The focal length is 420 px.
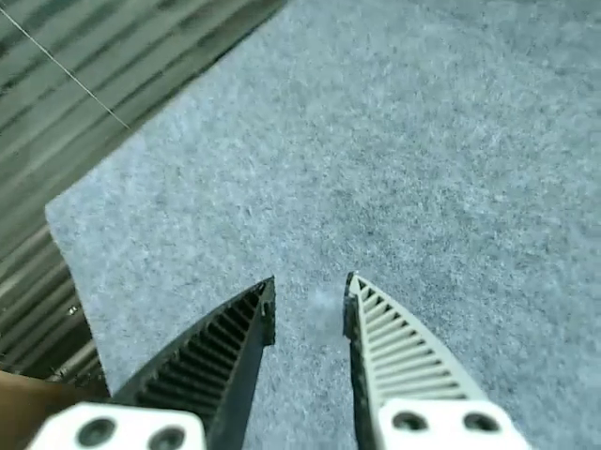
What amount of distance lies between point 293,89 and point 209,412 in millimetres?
231

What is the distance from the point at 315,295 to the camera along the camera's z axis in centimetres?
21.0

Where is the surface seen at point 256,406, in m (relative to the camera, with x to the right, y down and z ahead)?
(-0.021, 0.085, 0.199)

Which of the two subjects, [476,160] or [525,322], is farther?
[476,160]

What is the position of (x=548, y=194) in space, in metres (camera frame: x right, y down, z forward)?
(0.107, -0.013, 0.185)

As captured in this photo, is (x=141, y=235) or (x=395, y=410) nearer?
(x=395, y=410)

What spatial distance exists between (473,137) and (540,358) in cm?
10.6

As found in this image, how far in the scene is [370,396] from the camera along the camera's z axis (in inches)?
3.21

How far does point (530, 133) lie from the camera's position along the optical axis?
7.85 inches

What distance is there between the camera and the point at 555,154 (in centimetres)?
19.1

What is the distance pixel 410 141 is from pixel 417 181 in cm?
2.5

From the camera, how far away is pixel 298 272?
21.9cm

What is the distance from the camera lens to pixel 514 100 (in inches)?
8.25

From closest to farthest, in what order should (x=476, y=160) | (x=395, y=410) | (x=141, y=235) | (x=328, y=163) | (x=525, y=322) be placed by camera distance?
1. (x=395, y=410)
2. (x=525, y=322)
3. (x=476, y=160)
4. (x=328, y=163)
5. (x=141, y=235)

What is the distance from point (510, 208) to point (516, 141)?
3.5 centimetres

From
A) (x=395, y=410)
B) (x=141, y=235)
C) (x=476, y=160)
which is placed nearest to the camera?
(x=395, y=410)

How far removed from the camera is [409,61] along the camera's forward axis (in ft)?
0.81

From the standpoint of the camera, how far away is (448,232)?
7.69 inches

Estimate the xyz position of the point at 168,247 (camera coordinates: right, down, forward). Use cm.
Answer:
(-8.2, 1.4, 26.2)

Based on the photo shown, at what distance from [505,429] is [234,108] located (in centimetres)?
26.0

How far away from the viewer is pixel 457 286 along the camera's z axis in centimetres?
18.4

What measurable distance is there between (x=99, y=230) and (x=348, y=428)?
215 mm

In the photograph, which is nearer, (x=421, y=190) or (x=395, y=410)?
(x=395, y=410)
